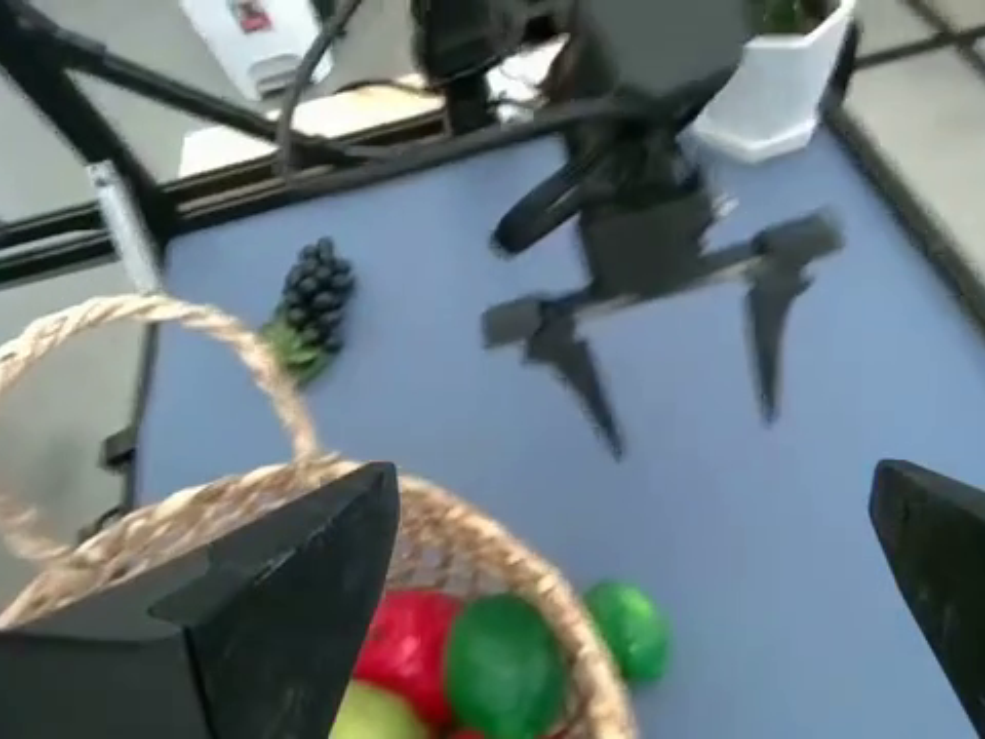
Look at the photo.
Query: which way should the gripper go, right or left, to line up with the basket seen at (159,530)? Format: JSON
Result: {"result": "left"}
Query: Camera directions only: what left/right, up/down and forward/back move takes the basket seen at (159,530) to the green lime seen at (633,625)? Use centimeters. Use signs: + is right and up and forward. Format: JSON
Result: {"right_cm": 24, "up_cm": -8, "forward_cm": 10}
